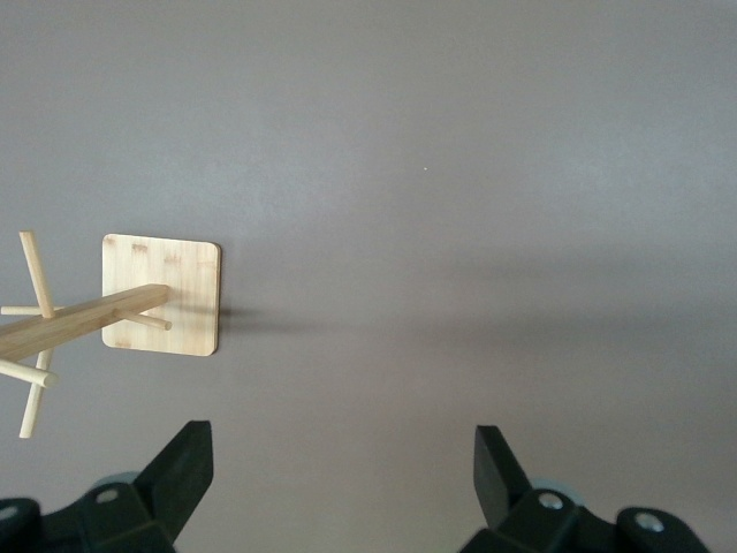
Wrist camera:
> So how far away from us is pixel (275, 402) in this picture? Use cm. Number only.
64.5
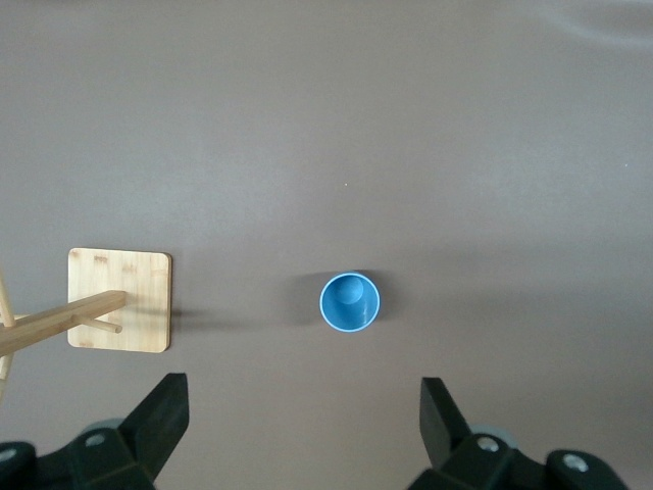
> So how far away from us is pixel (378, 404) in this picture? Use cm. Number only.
64.1
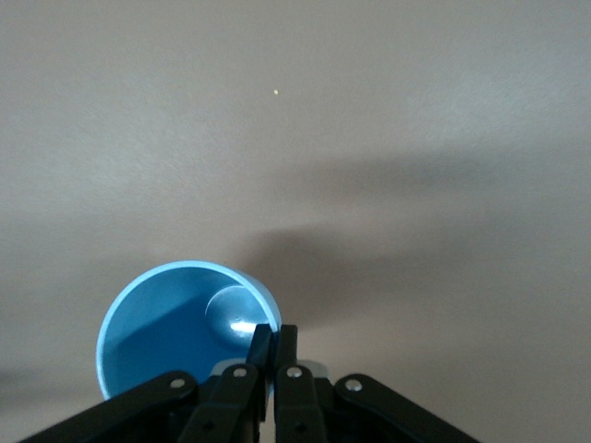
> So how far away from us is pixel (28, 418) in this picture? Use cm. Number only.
29.3
